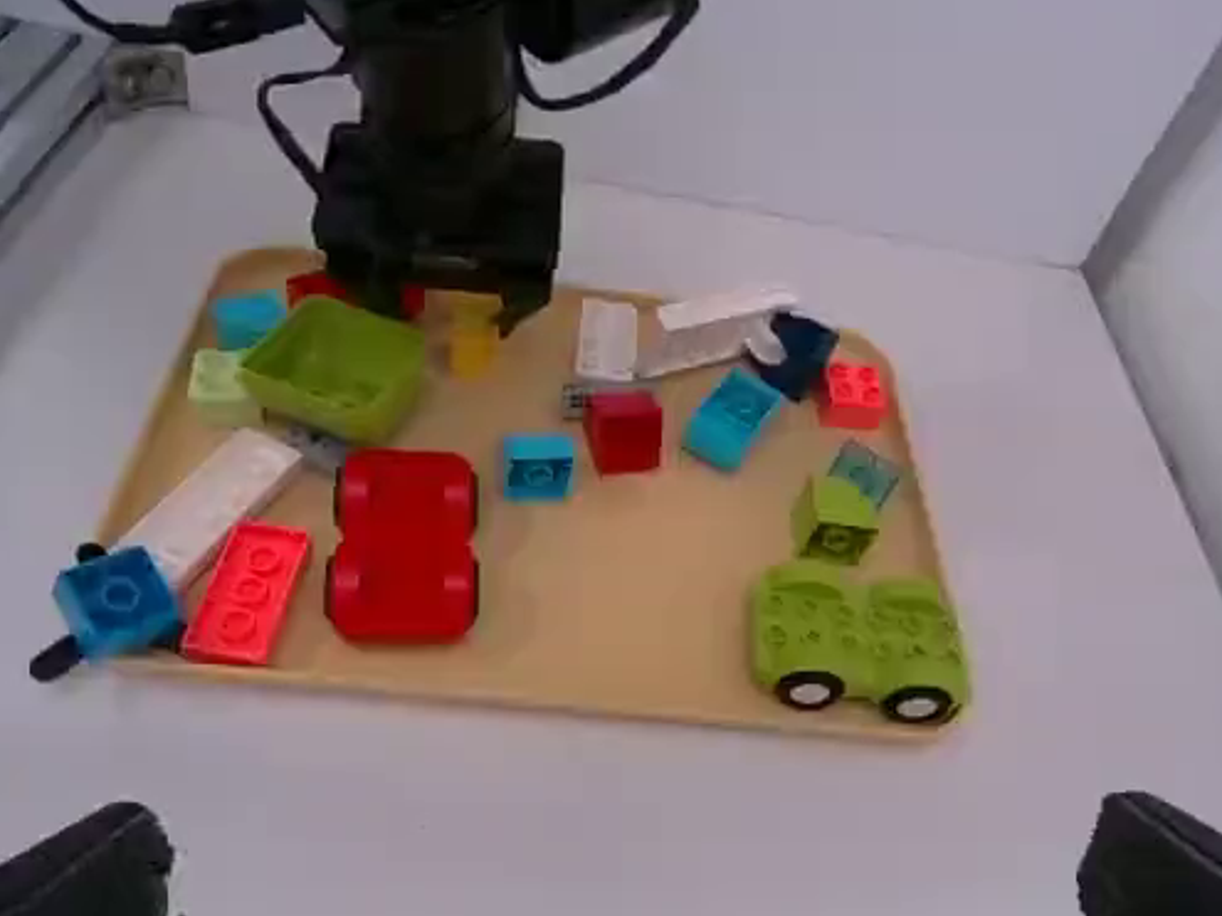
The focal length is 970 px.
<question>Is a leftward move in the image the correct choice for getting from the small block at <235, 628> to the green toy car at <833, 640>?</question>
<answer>no</answer>
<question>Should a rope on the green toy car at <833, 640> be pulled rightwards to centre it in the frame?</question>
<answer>no</answer>
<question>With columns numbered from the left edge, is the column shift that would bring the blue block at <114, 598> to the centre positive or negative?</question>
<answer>positive</answer>
